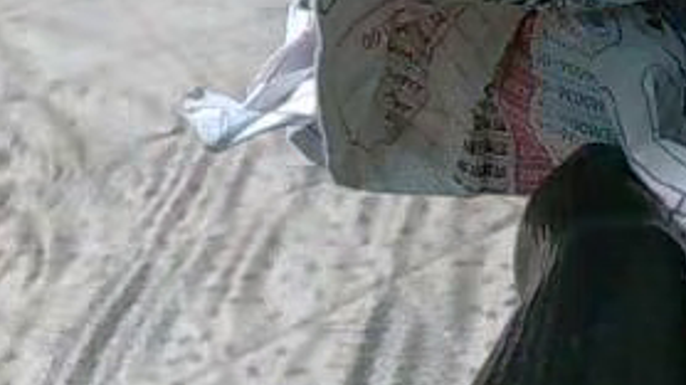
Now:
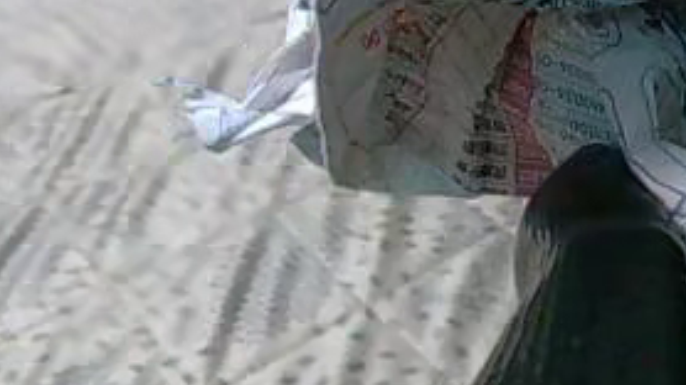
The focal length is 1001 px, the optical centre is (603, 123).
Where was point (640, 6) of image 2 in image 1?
moved
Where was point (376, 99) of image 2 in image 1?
on the gripper
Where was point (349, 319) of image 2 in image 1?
out of view
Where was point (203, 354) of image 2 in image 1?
out of view
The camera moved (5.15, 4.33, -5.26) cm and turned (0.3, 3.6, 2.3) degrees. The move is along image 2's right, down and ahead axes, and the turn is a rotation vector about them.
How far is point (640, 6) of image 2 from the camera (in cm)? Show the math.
Match in image 1: it moved, so can't triangulate
Depth ~ 11.5 cm
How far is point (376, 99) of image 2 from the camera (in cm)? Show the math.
Match in image 1: it moves with the camera, so can't triangulate
Depth ~ 11.8 cm
